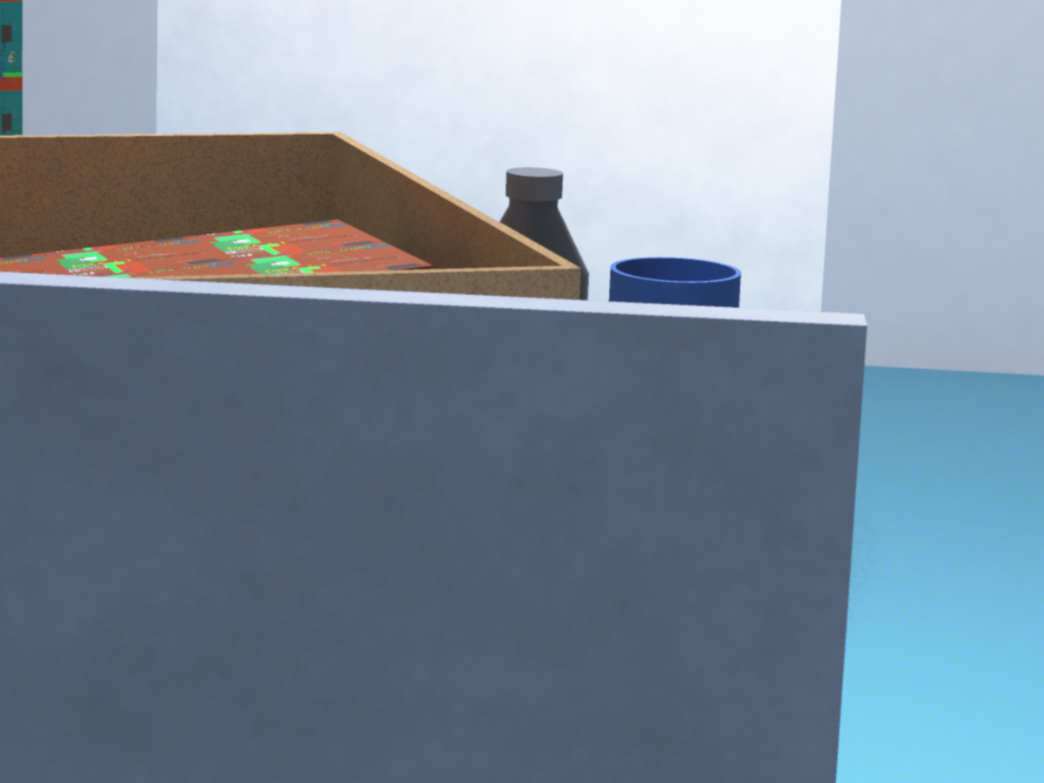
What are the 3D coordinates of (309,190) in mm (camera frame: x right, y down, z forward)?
(-121, -114, 1668)

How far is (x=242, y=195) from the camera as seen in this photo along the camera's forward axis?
1.656m

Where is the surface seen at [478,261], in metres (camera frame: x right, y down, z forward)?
(-0.021, -0.063, 1.424)

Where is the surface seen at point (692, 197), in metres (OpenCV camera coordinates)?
(0.177, -0.201, 3.059)

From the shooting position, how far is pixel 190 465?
1079 mm

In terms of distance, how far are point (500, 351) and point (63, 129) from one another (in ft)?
13.540

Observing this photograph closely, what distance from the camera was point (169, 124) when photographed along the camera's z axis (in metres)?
3.069

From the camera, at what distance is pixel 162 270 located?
1421 mm

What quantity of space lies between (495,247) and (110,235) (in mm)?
323

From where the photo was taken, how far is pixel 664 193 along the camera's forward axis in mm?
3059

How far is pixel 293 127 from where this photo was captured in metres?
3.063

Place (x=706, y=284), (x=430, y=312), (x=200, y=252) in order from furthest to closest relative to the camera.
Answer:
(x=706, y=284), (x=200, y=252), (x=430, y=312)

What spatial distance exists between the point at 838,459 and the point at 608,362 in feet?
0.297

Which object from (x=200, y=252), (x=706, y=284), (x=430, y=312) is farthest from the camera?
(x=706, y=284)

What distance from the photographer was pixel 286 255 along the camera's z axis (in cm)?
144.0

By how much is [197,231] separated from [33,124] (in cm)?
352.3

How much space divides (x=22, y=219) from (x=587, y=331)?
63.8 centimetres

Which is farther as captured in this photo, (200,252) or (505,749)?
(200,252)

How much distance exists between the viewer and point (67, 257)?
1477mm

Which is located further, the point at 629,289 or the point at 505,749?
the point at 629,289

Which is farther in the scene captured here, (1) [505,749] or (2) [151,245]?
(2) [151,245]

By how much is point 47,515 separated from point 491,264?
14.66 inches

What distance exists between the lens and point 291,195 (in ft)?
5.465
